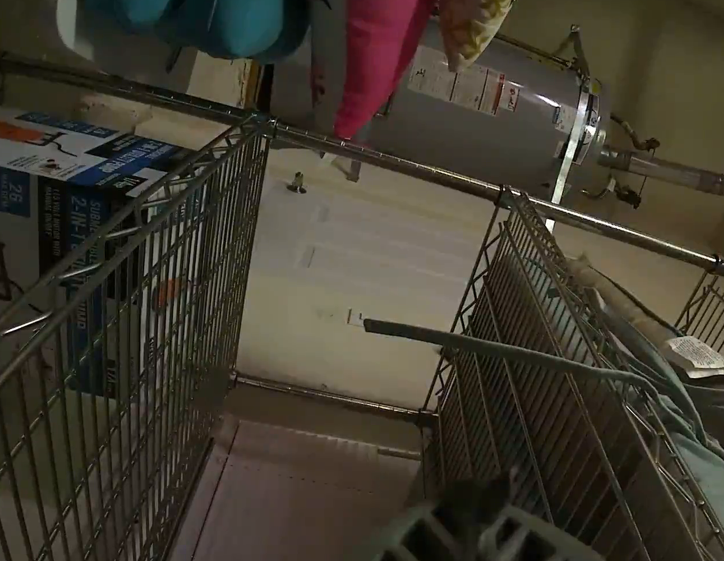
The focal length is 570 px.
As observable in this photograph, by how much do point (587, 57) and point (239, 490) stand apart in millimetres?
2594

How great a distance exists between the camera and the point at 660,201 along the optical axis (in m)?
2.889

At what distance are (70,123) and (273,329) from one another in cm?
65.0

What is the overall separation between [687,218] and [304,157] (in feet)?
7.026

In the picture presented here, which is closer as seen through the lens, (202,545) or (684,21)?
(202,545)

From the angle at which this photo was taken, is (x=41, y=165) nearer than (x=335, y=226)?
Yes

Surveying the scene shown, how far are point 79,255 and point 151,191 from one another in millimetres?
121

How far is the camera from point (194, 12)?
0.624 m

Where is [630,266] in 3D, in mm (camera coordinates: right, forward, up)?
(1152, 2294, 89)

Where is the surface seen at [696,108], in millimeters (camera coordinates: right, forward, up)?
(1700, 2676, 941)

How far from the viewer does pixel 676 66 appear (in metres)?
2.605

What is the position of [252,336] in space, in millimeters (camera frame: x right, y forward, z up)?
(-236, 1228, -113)

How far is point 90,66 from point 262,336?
0.628 metres

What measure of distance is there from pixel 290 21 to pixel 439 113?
1.676 metres

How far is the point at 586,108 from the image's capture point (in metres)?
2.320

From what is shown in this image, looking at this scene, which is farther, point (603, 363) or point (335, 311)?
point (335, 311)

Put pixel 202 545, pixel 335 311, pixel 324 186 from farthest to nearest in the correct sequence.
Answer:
pixel 324 186 > pixel 335 311 > pixel 202 545

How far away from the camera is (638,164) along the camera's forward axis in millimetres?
2526

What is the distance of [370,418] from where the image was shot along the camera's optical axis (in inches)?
44.75

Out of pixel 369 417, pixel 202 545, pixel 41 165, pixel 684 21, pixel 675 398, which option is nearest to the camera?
pixel 675 398

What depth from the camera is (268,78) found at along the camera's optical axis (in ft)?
7.686

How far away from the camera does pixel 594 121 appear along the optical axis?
2334 mm

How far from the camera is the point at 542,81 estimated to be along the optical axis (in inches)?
90.99
